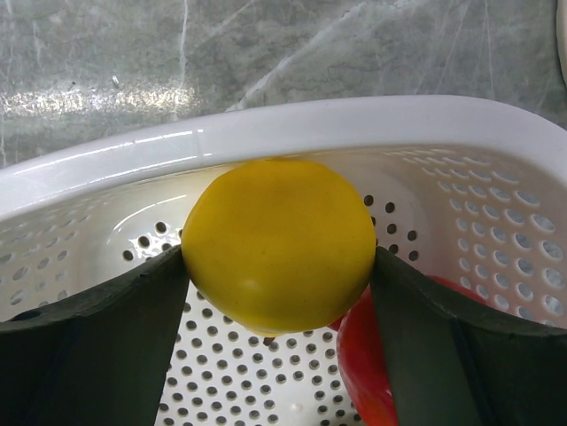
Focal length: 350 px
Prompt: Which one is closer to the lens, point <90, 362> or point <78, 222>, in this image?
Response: In the depth comparison of point <90, 362> and point <78, 222>, the closer one is point <90, 362>.

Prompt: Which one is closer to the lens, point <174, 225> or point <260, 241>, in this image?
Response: In the depth comparison of point <174, 225> and point <260, 241>, the closer one is point <260, 241>.

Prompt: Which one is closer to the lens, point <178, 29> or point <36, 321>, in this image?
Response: In the depth comparison of point <178, 29> and point <36, 321>, the closer one is point <36, 321>.

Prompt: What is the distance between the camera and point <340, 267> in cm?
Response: The distance between the camera and point <340, 267> comes out to 12.0cm.

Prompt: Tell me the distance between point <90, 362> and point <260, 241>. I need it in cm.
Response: In the real scene, point <90, 362> and point <260, 241> are separated by 6.0cm, point to point.

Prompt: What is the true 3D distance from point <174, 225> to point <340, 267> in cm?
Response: The Euclidean distance from point <174, 225> to point <340, 267> measures 9.6cm.

